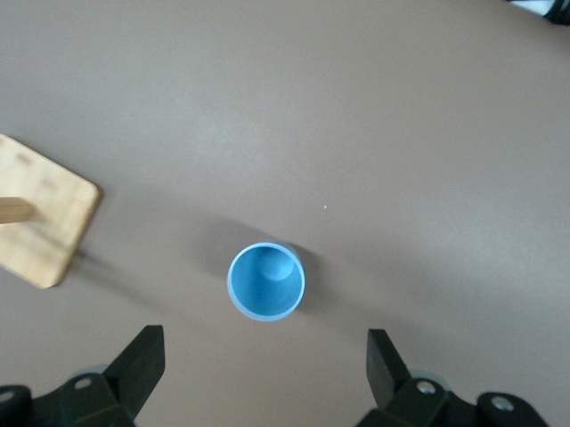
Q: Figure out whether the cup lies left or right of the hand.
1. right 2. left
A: 2.
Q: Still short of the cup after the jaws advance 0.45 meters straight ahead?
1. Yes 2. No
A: 2.
